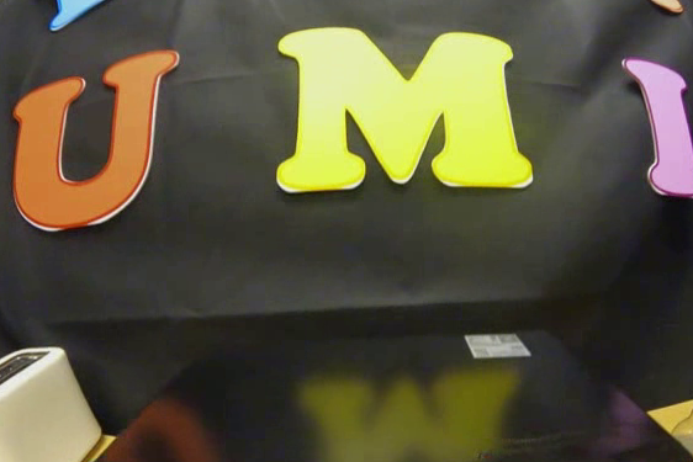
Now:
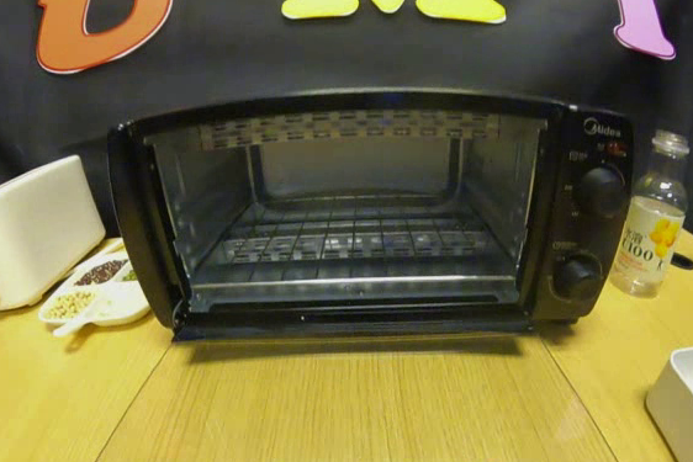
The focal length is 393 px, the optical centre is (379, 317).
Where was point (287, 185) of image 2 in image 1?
hidden
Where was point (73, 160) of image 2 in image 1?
[59, 357]
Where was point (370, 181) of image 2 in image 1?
hidden
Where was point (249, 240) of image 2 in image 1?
out of view
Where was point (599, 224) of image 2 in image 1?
out of view
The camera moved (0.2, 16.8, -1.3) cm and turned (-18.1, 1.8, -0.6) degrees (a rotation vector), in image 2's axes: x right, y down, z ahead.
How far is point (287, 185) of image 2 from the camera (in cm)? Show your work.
Same point in image 1: hidden, so can't triangulate
Depth: about 39.3 cm
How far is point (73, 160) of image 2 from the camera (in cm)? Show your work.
Same point in image 1: (59, 357)
Lens distortion: too large to triangulate
Depth: about 35.1 cm
